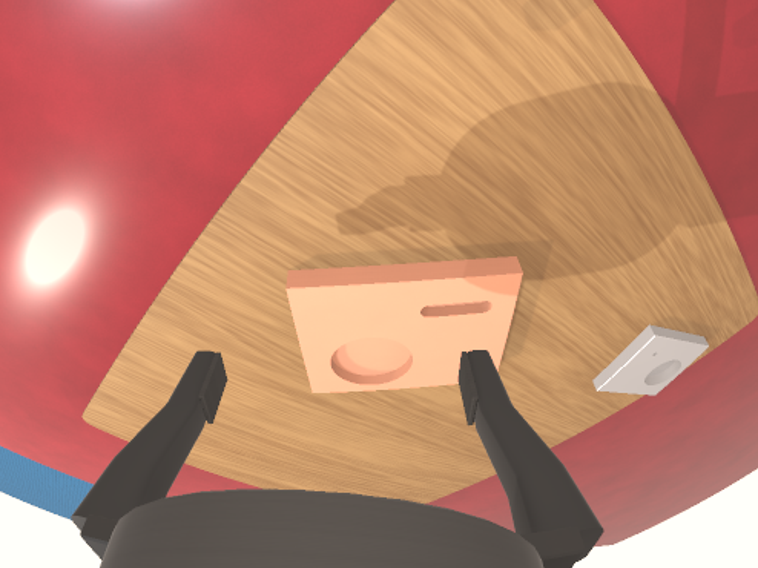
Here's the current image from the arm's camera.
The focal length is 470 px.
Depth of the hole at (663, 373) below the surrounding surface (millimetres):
8
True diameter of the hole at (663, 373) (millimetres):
30
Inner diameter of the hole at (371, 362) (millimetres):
43
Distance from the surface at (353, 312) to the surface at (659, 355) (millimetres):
207
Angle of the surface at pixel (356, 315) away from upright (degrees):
90
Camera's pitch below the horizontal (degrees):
45
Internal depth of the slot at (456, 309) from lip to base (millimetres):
6
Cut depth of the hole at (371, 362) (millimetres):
6
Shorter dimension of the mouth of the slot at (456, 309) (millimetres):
8
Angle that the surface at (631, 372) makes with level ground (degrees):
1
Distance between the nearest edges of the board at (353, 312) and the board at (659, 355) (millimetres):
88
